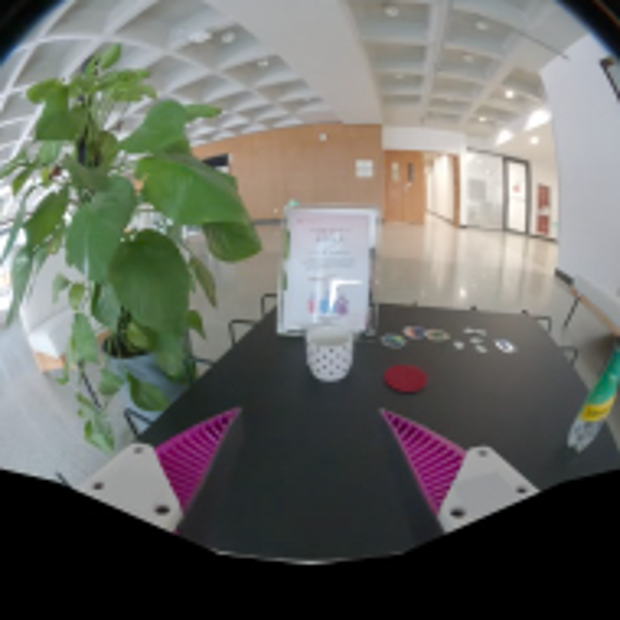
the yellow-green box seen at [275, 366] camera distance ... Not in view
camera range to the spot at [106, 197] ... 37.9cm
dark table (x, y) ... [305, 465]
